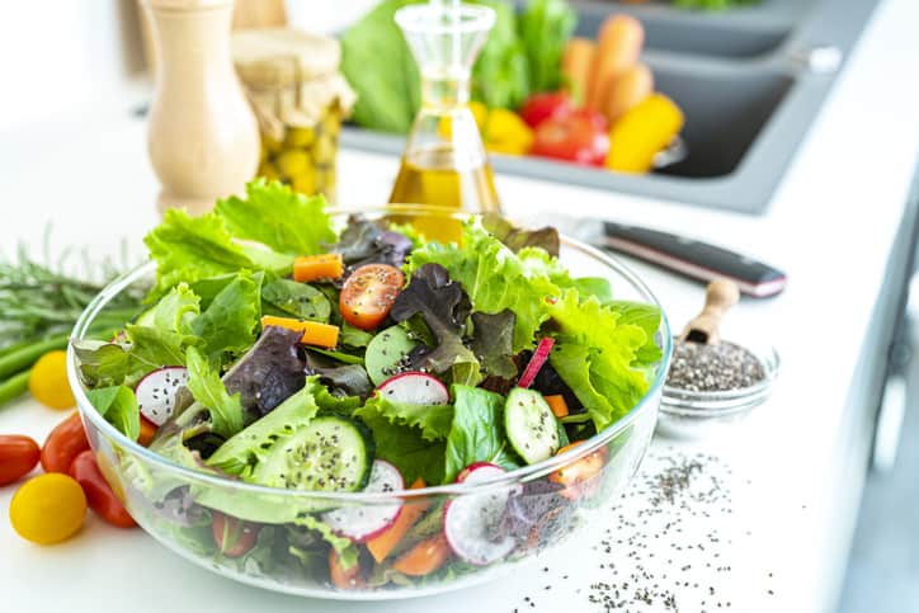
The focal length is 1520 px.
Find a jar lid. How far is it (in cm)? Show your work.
Position in the image: (283, 56)
Opposite edges: (234, 56), (340, 57)
Size in the image = √((340 − 234)² + (57 − 56)²) = 106 px
True size ≈ 6.2 cm
Distance from the camera = focal length × true size / size in the image = 1520 × 6.2 / 106 = 88.9 cm
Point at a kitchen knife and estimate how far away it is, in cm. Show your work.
Position in the image: (691, 258)
Opposite edges: (589, 237), (785, 283)
Size in the image = √((785 − 589)² + (283 − 237)²) = 201 px
True size ≈ 11.4 cm
Distance from the camera = focal length × true size / size in the image = 1520 × 11.4 / 201 = 86.2 cm
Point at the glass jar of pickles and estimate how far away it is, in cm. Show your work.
Position in the image: (295, 104)
Opposite edges: (277, 29), (316, 193)
Size in the image = √((316 − 277)² + (193 − 29)²) = 169 px
True size ≈ 10.0 cm
Distance from the camera = focal length × true size / size in the image = 1520 × 10.0 / 169 = 89.9 cm
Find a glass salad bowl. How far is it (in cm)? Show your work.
Position in the image: (423, 515)
Opposite edges: (128, 510), (646, 444)
Size in the image = √((646 − 128)² + (510 − 444)²) = 522 px
True size ≈ 20.8 cm
Distance from the camera = focal length × true size / size in the image = 1520 × 20.8 / 522 = 60.6 cm
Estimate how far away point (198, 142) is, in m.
0.845
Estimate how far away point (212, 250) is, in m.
0.743
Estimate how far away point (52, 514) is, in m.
0.671
